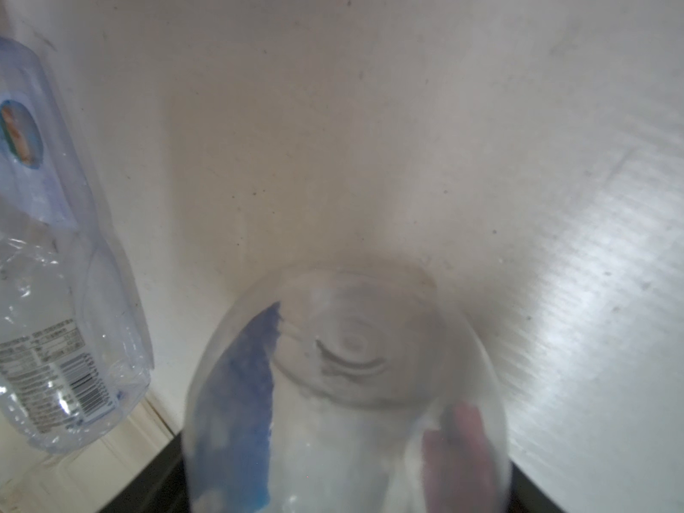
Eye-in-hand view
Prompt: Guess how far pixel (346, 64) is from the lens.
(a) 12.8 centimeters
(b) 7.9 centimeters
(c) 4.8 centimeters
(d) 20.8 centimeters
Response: b

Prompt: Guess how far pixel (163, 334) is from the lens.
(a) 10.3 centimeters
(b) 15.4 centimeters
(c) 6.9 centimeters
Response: b

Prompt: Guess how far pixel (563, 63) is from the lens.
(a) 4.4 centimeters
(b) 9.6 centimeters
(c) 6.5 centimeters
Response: c

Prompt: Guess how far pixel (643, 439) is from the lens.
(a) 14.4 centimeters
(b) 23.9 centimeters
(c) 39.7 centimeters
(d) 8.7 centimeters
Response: d

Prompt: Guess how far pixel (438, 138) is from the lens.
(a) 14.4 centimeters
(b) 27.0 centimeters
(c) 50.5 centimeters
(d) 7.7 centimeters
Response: d

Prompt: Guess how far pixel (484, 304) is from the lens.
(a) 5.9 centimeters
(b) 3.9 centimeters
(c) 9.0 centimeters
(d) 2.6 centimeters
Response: c

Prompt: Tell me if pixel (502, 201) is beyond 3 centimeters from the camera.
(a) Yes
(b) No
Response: a

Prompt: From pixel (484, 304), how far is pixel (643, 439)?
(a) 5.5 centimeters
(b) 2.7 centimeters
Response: a

